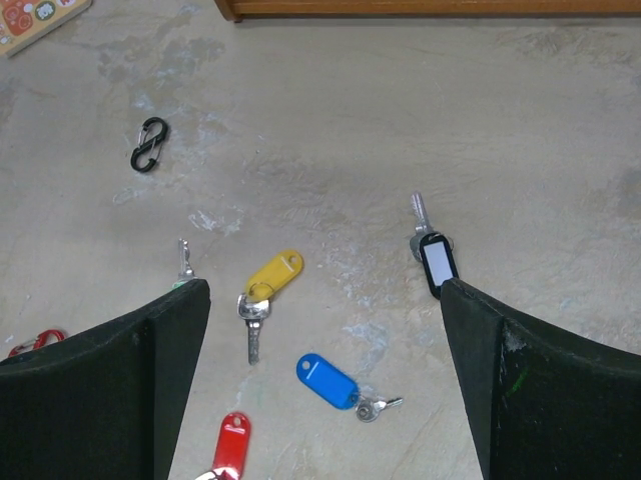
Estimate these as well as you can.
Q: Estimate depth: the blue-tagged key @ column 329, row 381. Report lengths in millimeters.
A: 274 millimeters
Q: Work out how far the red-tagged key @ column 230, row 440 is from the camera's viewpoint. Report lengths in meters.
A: 0.277 meters
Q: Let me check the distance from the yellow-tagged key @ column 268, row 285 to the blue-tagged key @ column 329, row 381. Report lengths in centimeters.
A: 8.1 centimeters
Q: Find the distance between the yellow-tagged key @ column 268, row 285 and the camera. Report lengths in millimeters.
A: 290 millimeters
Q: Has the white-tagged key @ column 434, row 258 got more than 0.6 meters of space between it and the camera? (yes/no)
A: no
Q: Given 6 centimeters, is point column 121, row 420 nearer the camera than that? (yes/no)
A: no
